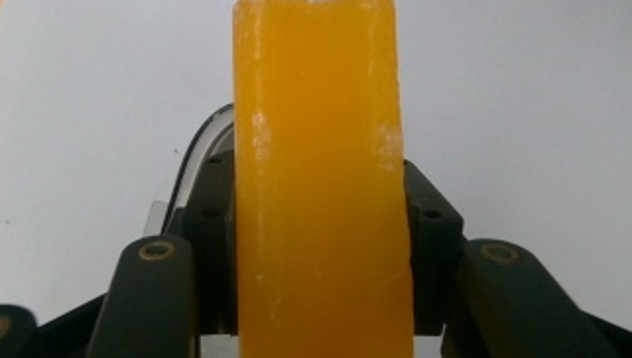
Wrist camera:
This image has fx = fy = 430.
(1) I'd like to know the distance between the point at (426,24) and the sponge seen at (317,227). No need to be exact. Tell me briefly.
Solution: About 8 inches, straight-line.
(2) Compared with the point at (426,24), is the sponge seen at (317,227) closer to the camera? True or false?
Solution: true
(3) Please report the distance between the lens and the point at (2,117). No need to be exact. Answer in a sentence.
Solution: Its depth is about 9 inches.
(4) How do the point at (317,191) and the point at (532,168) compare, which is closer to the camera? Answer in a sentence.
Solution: The point at (317,191) is closest.
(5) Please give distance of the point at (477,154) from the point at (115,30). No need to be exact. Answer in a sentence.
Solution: They're about 8 inches apart.
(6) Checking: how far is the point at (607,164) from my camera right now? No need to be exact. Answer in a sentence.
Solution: Its depth is about 9 inches.
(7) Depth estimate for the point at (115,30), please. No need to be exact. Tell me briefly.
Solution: 9 inches, roughly.
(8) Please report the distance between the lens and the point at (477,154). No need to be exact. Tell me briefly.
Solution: Approximately 9 inches.
